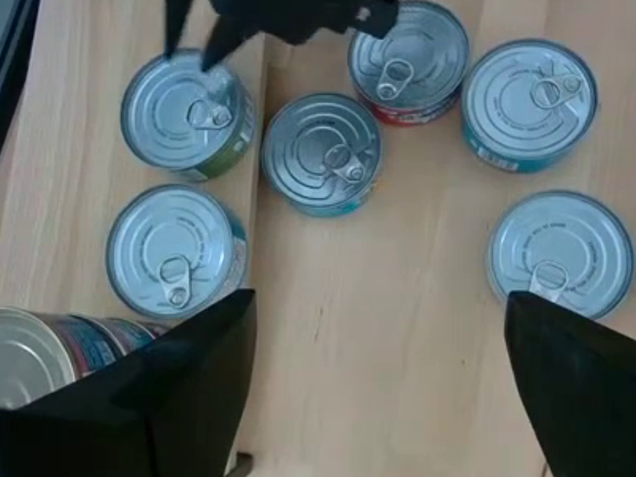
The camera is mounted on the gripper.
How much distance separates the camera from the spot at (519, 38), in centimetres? 37
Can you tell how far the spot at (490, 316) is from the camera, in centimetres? 35
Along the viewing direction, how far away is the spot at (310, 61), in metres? 0.41
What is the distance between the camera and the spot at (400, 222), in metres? 0.37
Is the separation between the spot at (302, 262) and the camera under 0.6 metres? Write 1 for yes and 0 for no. 1
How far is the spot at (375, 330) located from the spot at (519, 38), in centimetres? 24
